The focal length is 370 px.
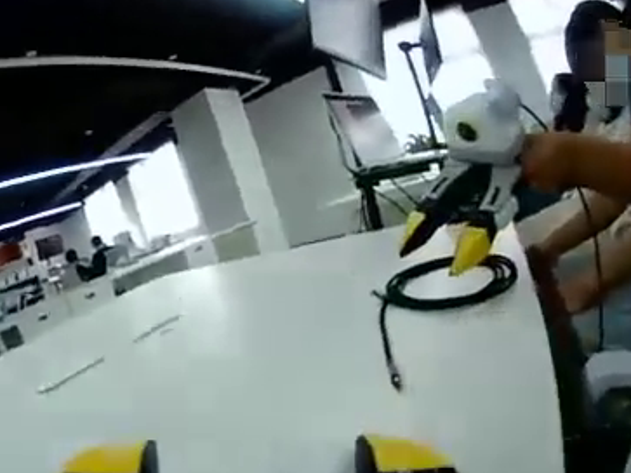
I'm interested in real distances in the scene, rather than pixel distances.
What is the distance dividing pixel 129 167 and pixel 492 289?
6.543 metres

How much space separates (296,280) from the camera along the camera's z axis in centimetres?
64.5

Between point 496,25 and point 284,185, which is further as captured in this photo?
point 284,185

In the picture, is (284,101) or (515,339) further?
(284,101)

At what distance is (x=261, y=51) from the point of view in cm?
443.7

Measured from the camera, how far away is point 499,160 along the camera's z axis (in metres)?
0.332

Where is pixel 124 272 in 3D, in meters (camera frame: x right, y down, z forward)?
(-1.582, 0.279, 2.749)

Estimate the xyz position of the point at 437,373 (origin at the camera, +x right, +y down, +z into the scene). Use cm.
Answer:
(9.2, 9.6, 24.5)

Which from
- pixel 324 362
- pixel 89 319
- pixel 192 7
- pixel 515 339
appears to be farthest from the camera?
pixel 192 7

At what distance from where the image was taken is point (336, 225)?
546.9 cm

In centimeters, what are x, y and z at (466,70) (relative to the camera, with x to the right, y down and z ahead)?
(215.4, -228.4, 439.2)

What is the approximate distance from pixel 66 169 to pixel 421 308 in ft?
19.386

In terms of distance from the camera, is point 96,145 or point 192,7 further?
point 96,145

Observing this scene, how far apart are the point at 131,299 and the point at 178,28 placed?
3266 millimetres

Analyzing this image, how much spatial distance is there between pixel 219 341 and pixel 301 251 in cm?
50.4

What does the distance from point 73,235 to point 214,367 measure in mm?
6691

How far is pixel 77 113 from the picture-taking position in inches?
141.89

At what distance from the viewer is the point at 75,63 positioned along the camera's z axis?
2.497 m

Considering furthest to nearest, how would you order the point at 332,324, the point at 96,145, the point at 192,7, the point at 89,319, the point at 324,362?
the point at 96,145, the point at 192,7, the point at 89,319, the point at 332,324, the point at 324,362

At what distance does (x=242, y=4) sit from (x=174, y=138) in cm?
282.4

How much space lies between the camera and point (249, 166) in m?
5.003

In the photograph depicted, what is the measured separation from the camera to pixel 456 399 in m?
0.208

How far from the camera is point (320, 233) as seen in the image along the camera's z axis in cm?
556.3
